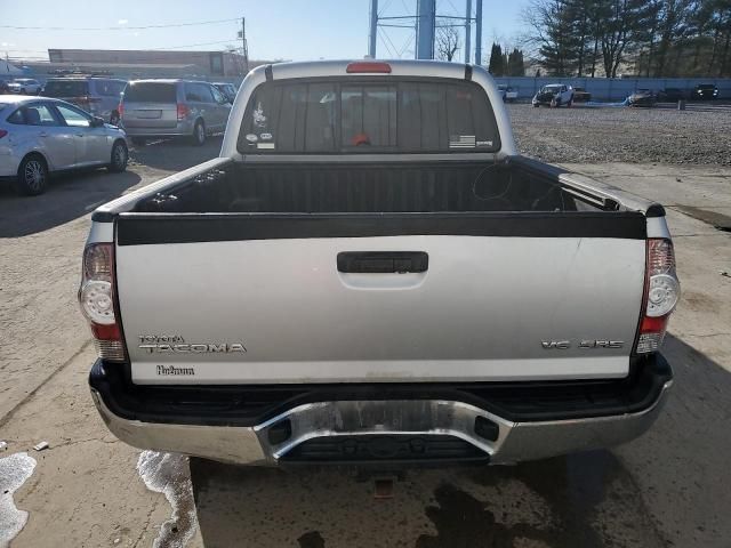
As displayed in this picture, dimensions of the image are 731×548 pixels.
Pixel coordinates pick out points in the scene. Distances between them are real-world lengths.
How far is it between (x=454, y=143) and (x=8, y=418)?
3347mm

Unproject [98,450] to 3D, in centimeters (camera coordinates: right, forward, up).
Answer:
(-150, 314, -100)

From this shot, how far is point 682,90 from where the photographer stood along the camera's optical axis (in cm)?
5306

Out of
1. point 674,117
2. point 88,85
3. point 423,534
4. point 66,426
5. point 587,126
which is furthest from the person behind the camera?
point 674,117

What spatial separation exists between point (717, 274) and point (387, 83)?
4587 mm

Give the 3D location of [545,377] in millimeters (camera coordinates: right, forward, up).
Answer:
(690, 2137, -396)

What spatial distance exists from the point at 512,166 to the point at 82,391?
3.22 meters

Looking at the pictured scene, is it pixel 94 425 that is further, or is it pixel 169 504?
pixel 94 425

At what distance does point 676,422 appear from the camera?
3402mm

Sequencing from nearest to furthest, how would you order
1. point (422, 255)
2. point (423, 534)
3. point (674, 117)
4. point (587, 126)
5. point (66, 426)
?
point (422, 255) < point (423, 534) < point (66, 426) < point (587, 126) < point (674, 117)

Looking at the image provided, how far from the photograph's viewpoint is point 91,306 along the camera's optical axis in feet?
6.61

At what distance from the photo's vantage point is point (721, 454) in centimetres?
311

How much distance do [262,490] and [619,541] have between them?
1692 mm

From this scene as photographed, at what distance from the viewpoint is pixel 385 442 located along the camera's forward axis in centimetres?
209

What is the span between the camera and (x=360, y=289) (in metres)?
1.98

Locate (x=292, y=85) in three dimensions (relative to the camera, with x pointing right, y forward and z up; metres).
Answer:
(-0.48, 3.67, 1.25)

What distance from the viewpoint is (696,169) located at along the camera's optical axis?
549 inches

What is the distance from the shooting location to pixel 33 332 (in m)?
4.62

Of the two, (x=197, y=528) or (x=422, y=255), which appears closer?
(x=422, y=255)

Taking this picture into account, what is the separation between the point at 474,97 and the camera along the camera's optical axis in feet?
12.2

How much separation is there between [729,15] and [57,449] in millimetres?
76080

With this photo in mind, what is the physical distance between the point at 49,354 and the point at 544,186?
12.4ft
